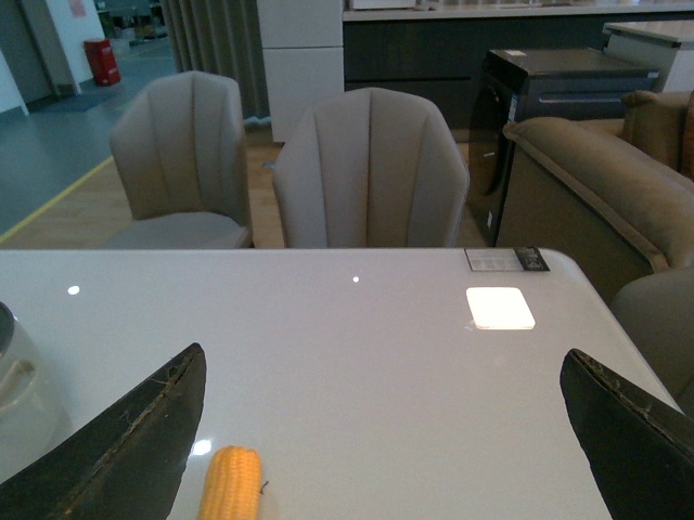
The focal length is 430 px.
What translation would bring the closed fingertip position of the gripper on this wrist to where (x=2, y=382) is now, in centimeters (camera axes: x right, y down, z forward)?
(-31.4, 8.2, 27.9)

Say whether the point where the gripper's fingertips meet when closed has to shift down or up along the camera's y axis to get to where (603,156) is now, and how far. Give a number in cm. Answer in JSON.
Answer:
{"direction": "up", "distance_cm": 33.9}

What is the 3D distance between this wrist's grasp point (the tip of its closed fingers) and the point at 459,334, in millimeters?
548

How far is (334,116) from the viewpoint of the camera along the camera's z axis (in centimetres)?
102.7

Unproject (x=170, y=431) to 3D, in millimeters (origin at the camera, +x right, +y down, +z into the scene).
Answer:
(-34, 32, 82)

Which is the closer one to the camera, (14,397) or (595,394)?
(595,394)

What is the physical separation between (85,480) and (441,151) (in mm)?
1026

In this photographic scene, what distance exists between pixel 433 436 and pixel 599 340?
0.305 meters

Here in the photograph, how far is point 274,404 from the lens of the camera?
20.15 inches

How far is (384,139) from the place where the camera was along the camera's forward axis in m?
1.041

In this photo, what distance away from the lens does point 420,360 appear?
22.80 inches

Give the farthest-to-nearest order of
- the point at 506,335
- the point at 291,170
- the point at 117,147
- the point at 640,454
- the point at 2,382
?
the point at 117,147, the point at 291,170, the point at 506,335, the point at 2,382, the point at 640,454

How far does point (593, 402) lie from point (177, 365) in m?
0.086

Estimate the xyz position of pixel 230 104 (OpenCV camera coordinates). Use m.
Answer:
(-0.347, -0.478, 1.276)

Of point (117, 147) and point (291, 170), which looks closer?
point (291, 170)

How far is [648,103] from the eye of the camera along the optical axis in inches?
56.28

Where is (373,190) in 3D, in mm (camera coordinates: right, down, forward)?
(66, -189, 1088)

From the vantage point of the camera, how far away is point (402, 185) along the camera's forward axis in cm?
106.7

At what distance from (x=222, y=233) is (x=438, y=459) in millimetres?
1157

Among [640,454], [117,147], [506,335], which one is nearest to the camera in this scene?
[640,454]

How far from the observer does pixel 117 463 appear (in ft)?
0.219

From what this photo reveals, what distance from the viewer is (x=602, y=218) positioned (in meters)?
1.183

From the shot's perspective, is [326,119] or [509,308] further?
[326,119]

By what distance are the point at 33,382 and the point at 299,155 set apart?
0.729m

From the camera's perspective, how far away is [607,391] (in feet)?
0.273

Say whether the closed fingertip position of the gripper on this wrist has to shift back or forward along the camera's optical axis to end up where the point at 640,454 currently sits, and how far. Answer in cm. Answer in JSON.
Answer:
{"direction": "back", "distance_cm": 2.4}

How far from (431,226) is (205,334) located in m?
0.640
